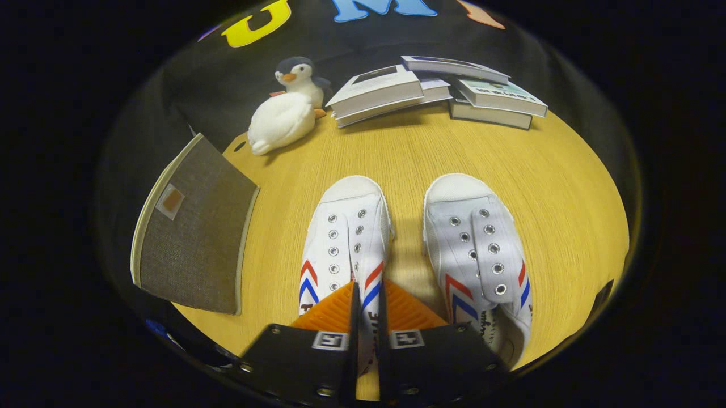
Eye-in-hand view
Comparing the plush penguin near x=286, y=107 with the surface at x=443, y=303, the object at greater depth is the plush penguin near x=286, y=107.
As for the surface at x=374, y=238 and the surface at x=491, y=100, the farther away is the surface at x=491, y=100.
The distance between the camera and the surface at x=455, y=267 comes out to 12.5 centimeters.
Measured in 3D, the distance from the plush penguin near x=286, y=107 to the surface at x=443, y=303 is 44.3 centimeters.
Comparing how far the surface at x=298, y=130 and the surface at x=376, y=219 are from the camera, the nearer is the surface at x=376, y=219.
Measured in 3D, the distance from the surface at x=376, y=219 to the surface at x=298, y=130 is 29.4 centimeters.
